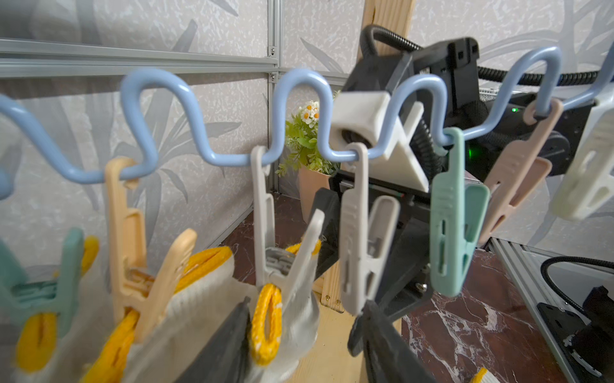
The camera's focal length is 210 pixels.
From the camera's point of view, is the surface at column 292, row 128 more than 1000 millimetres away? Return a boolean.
False
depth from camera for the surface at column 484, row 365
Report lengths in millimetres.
Approx. 363 millimetres
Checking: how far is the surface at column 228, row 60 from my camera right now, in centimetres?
Approx. 44 centimetres
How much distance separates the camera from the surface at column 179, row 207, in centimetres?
Approx. 46 centimetres
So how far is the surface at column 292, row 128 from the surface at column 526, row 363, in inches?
Approx. 23 inches
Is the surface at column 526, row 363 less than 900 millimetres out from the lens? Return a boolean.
True
